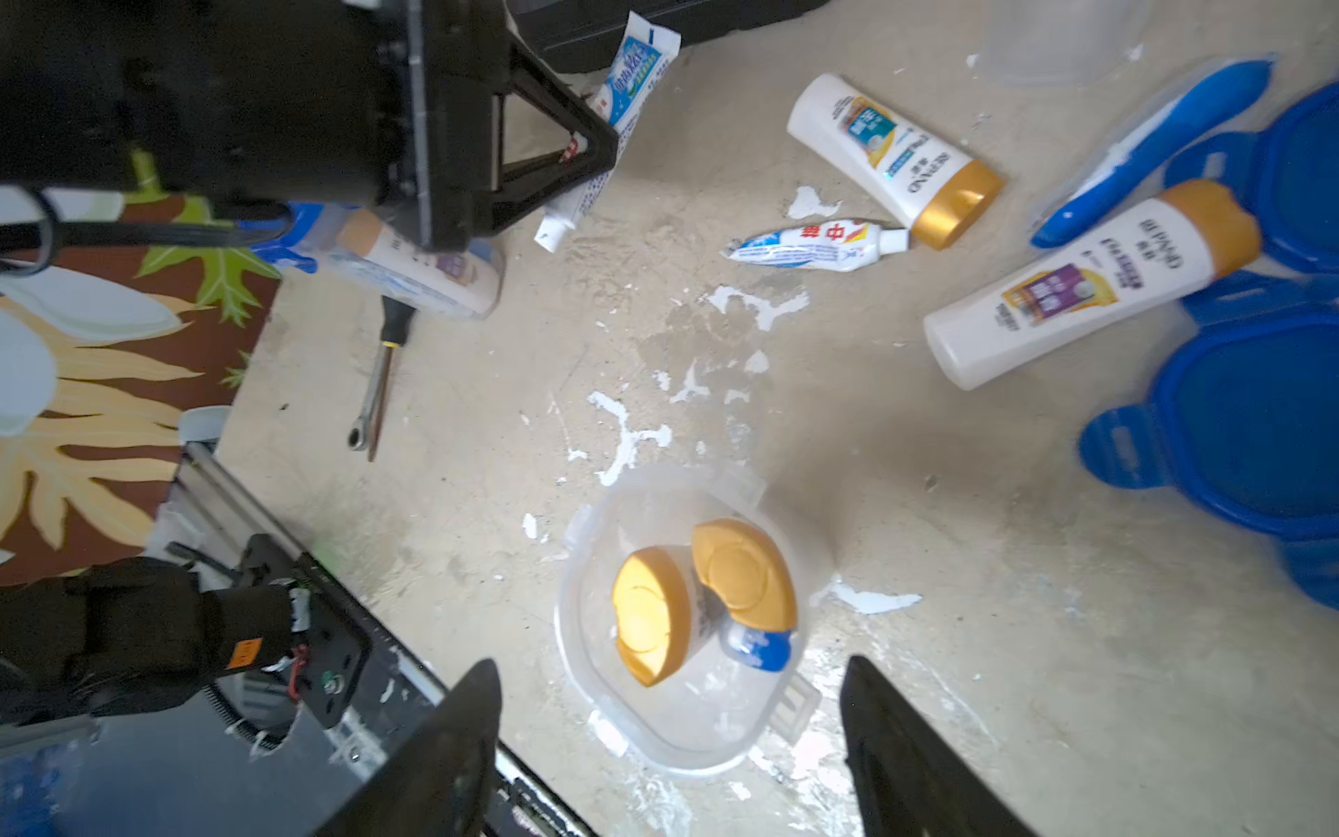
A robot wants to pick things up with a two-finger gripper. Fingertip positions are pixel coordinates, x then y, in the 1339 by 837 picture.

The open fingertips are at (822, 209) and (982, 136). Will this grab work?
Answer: Yes

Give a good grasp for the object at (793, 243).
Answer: [[836, 209], [914, 115]]

